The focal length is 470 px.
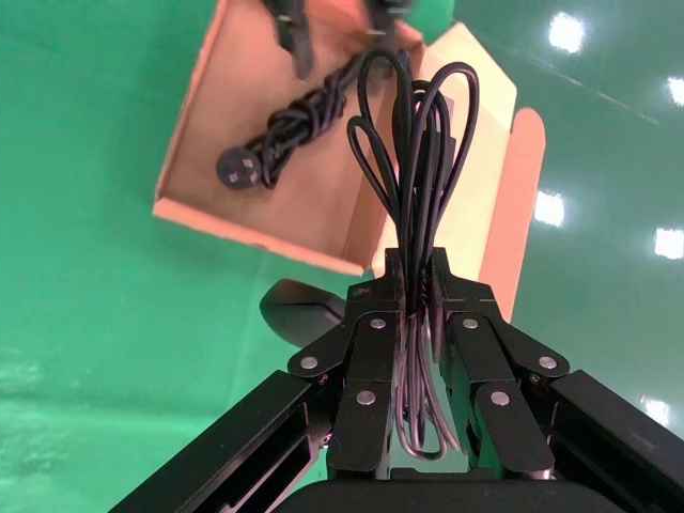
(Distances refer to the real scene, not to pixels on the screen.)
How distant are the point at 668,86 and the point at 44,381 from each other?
0.89 m

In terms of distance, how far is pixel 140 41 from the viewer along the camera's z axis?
39.4 centimetres

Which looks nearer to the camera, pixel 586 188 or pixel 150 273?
pixel 150 273

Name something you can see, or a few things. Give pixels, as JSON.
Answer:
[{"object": "coiled black power cord", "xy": [283, 131]}, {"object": "black mouse", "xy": [299, 310]}]

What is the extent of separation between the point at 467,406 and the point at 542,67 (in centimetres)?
60.7

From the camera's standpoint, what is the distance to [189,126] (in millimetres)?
403

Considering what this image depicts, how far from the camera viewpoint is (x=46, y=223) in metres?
0.36

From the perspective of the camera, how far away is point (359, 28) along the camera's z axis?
1.453ft

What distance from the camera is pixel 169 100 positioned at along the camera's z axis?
0.40m

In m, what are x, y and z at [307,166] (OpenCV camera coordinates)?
(-0.031, -0.085, 0.444)

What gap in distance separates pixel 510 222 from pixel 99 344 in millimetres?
428

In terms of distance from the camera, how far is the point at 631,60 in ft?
2.17

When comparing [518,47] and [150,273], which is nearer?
[150,273]

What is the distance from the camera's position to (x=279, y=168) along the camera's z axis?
42.4 cm

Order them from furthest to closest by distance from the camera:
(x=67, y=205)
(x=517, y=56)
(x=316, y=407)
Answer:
(x=517, y=56)
(x=67, y=205)
(x=316, y=407)

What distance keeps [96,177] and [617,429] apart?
0.39 metres

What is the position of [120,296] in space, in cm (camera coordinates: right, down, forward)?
(-17.1, 3.1, 38.1)

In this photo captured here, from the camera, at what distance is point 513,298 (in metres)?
0.53
